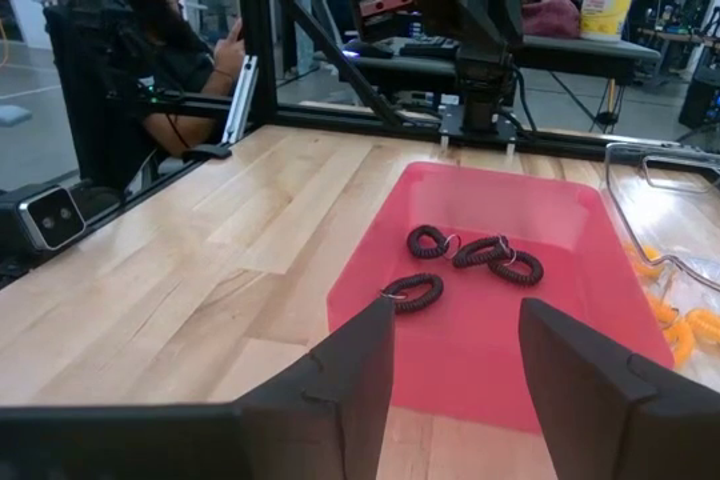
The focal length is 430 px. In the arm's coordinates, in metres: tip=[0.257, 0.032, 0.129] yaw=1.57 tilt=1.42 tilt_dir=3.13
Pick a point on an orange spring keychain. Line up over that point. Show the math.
Orange spring keychain: at (719, 331)
Spot straight below the gripper: below the picture
Error right in the picture ≈ 0.229 m
Error up in the picture ≈ 0.167 m
Picture right, in the arm's axes = (cos(yaw), sin(yaw)) = (cos(1.57), sin(1.57)) = (0.001, 1.000)
Picture up, in the arm's axes = (-sin(yaw), cos(yaw)) = (-1.000, 0.001)
Move = error right * picture right + error up * picture up = 0.229 * (0.001, 1.000) + 0.167 * (-1.000, 0.001) = (-0.167, 0.229) m
New position = tip + move = (0.257, 0.032) + (-0.167, 0.229) = (0.090, 0.261) m
Distance to move = sqrt((-0.167)^2 + 0.229^2) = 0.283 m
Lined up before moving (within 0.02 m)? 0.283 >= 0.02, so no
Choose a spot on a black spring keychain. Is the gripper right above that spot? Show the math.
Black spring keychain: at (407, 306)
Spot straight below the gripper: below the picture
Error right in the picture ≈ -0.010 m
Error up in the picture ≈ 0.183 m
Picture right, in the arm's axes = (cos(yaw), sin(yaw)) = (cos(1.57), sin(1.57)) = (0.001, 1.000)
Picture up, in the arm's axes = (-sin(yaw), cos(yaw)) = (-1.000, 0.001)
Move = error right * picture right + error up * picture up = -0.010 * (0.001, 1.000) + 0.183 * (-1.000, 0.001) = (-0.183, -0.010) m
New position = tip + move = (0.257, 0.032) + (-0.183, -0.010) = (0.074, 0.022) m
Distance to move = sqrt((-0.183)^2 + (-0.010)^2) = 0.183 m
Lined up (within 0.02 m)? 0.183 >= 0.02, so no
